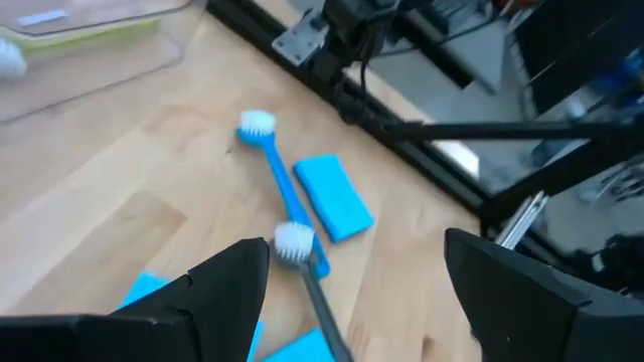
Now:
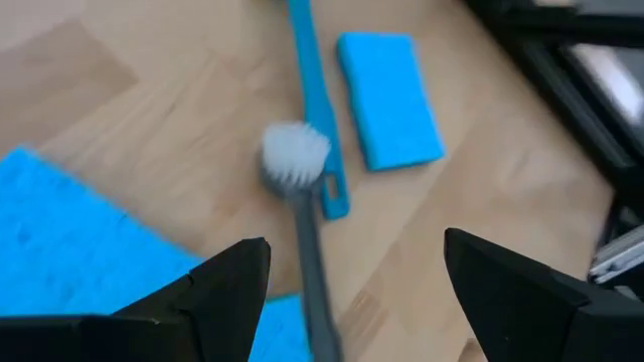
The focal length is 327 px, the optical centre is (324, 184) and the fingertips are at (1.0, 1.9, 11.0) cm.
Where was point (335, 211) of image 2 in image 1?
[322, 272]
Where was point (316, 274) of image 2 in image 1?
[326, 310]
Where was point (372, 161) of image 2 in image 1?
[334, 235]
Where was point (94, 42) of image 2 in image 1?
[155, 199]
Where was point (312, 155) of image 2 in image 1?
[305, 238]
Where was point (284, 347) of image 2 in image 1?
out of view
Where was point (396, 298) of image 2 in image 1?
[373, 320]
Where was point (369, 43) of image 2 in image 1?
[313, 164]
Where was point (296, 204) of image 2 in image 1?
[303, 271]
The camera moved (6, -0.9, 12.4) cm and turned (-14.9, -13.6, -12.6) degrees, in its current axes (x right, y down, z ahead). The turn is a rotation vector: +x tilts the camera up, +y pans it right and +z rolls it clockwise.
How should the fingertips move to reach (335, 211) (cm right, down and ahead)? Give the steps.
Match in image 1: (322, 272)
Lens distortion: small
Corrected for the turn = (322, 272) rotated by (14.9, 13.6, 12.6) degrees = (390, 192)
Shift in x = 390 - 335 = 55 px
Pixels from centre = 390 - 324 = 66 px
Depth = (focal length · move right - pixels from centre · move ahead) / shift = (327 · 6 - 66 · 12.4) / 55 = (1962 - 818.4) / 55 = 1143.6 / 55 = 20.8 cm
Right of the camera = (x - centre x) · depth / focal length = (335 - 324) · 20.8 / 327 = 0.7 cm
Down from the camera = (y - centre y) · depth / focal length = (211 - 184) · 20.8 / 327 = 1.7 cm
Offset = (right, down, depth) - fingertips = (0.7, 1.7, 20.8) - (1.0, 1.9, 11.0) = (-0.3, -0.2, 9.8) cm
Would the fingertips close on that exact spot? no
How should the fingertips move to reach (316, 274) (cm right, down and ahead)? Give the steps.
Match in image 1: (326, 310)
Lens distortion: small
Corrected for the turn = (326, 310) rotated by (14.9, 13.6, 12.6) degrees = (385, 227)
Shift in x = 385 - 316 = 69 px
Pixels from centre = 385 - 324 = 61 px
Depth = (focal length · move right - pixels from centre · move ahead) / shift = (327 · 6 - 61 · 12.4) / 69 = (1962 - 756.4) / 69 = 1205.6 / 69 = 17.5 cm
Right of the camera = (x - centre x) · depth / focal length = (316 - 324) · 17.5 / 327 = -0.4 cm
Down from the camera = (y - centre y) · depth / focal length = (274 - 184) · 17.5 / 327 = 4.8 cm
Offset = (right, down, depth) - fingertips = (-0.4, 4.8, 17.5) - (1.0, 1.9, 11.0) = (-1.4, 2.9, 6.5) cm
Would the fingertips close on that exact spot? no
